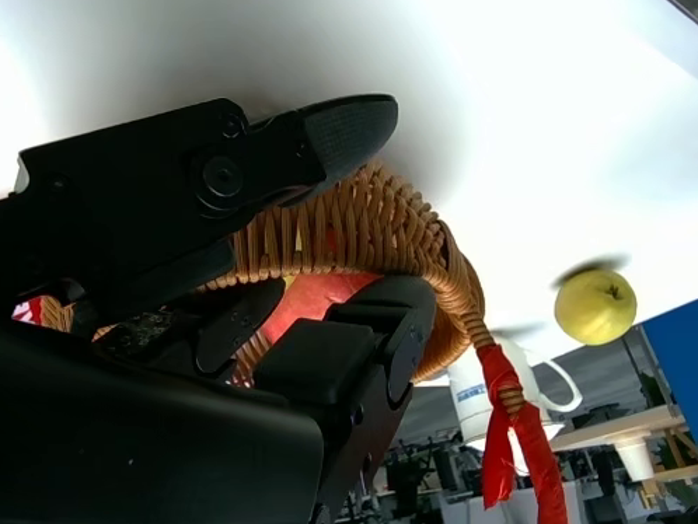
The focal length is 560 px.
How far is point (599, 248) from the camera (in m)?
0.439
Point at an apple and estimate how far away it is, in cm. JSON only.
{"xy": [594, 307], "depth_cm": 43.5}
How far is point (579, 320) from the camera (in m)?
0.445
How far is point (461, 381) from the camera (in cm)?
56.1
